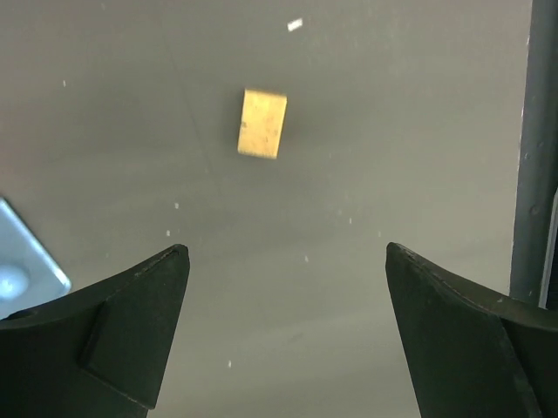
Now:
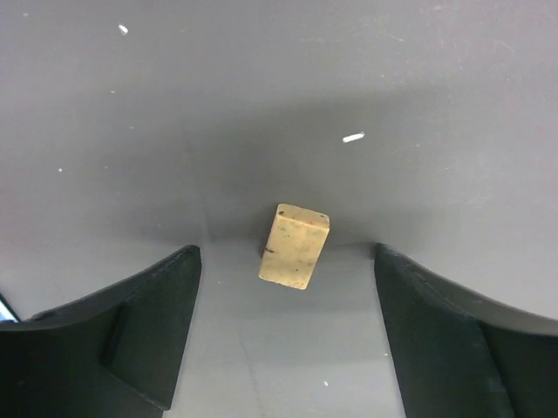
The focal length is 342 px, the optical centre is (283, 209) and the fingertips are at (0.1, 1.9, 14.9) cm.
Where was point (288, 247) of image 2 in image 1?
[257, 118]
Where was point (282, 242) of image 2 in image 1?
[251, 115]
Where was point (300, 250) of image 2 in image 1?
[267, 119]
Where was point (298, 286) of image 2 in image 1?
[270, 153]
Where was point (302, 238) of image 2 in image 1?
[267, 108]
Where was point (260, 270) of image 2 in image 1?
[238, 144]
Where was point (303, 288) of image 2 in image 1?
[275, 156]
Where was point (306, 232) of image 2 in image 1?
[269, 103]
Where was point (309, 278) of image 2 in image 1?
[277, 145]
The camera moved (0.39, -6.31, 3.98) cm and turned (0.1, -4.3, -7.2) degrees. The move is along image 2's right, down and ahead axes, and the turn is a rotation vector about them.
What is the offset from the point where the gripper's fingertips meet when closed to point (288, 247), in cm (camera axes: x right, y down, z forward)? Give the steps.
In image 1: (257, 118)
Lens distortion: small
Corrected for the turn = (257, 118) rotated by (-0.1, 4.3, 7.2) degrees = (294, 118)
Parallax in y = 118 - 247 = -129 px
Pixels from centre = 118 - 209 = -91 px
Depth = (focal length × move down - pixels from centre × move ahead) / parallax = (342 × (-6.31) - (-91) × 3.98) / (-129) = (-2158.02 - (-362.18)) / (-129) = -1795.84 / (-129) = 13.9 cm
Right of the camera = (x - centre x) × depth / focal length = (288 - 283) × 13.9 / 342 = 0.2 cm
Down from the camera = (y - centre y) × depth / focal length = (247 - 209) × 13.9 / 342 = 1.5 cm
From the fingertips = (right, down, depth) - fingertips = (0.2, 1.5, 13.9) - (0.1, 1.9, 14.9) = (0.1, -0.4, -1.0) cm
Would closing now pinch that exact spot? yes
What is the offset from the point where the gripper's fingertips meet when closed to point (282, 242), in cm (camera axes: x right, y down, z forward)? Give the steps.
In image 1: (251, 115)
Lens distortion: small
Corrected for the turn = (251, 115) rotated by (-0.1, 4.3, 7.2) degrees = (289, 114)
Parallax in y = 114 - 242 = -128 px
Pixels from centre = 114 - 209 = -95 px
Depth = (focal length × move down - pixels from centre × move ahead) / parallax = (342 × (-6.31) - (-95) × 3.98) / (-128) = (-2158.02 - (-378.1)) / (-128) = -1779.92 / (-128) = 13.9 cm
Right of the camera = (x - centre x) × depth / focal length = (282 - 283) × 13.9 / 342 = 0.0 cm
Down from the camera = (y - centre y) × depth / focal length = (242 - 209) × 13.9 / 342 = 1.3 cm
From the fingertips = (right, down, depth) - fingertips = (0.0, 1.3, 13.9) - (0.1, 1.9, 14.9) = (-0.1, -0.6, -1.0) cm
Would closing now pinch that exact spot? maybe
